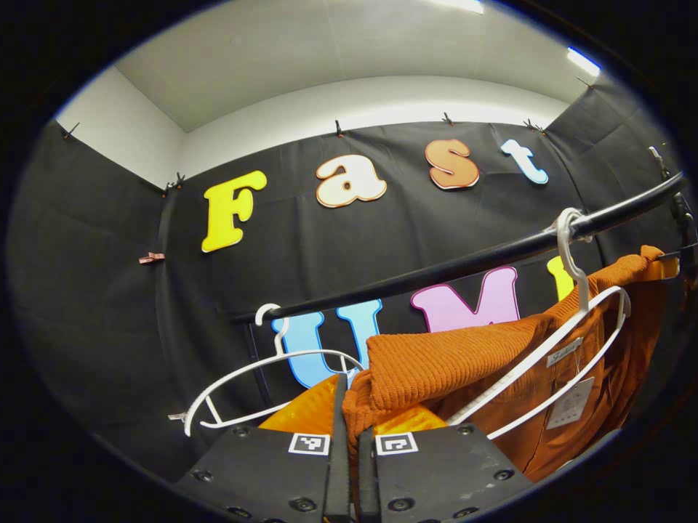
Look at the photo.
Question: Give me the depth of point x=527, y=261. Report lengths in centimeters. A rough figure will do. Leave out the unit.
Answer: 59

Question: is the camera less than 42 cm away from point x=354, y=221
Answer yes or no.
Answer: No

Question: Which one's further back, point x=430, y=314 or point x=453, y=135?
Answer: point x=453, y=135

